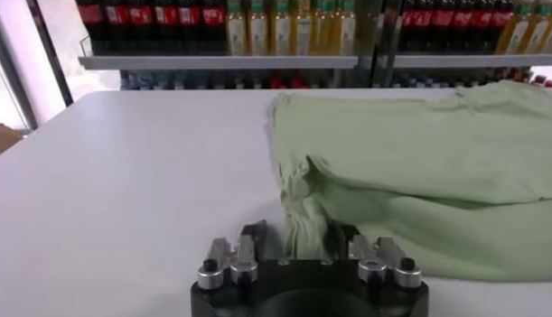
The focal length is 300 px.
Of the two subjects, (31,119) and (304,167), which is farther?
(31,119)

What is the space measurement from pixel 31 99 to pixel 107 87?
1.508 feet

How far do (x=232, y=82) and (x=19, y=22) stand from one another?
43.48 inches

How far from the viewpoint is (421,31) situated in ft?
3.266

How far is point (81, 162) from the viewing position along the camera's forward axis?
303mm

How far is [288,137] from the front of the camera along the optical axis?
1.142 ft

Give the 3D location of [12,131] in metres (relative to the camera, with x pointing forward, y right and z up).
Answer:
(1.621, -1.424, 0.146)

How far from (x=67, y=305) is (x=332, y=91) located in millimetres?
434

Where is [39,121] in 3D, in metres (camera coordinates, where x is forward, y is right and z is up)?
(1.655, -1.307, 0.204)

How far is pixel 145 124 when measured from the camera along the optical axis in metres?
0.377

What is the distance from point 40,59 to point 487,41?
1.982 meters

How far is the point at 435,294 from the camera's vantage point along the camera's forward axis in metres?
0.182

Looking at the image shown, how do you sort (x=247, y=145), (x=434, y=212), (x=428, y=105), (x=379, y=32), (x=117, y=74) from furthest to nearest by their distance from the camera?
(x=117, y=74) → (x=379, y=32) → (x=428, y=105) → (x=247, y=145) → (x=434, y=212)

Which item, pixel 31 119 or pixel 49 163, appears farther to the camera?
pixel 31 119

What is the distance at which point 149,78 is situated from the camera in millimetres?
1167

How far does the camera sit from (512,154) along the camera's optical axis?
0.320 metres

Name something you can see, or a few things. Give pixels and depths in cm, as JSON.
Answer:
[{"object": "shirt", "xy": [426, 172], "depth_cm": 28.8}]

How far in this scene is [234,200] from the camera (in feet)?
0.843
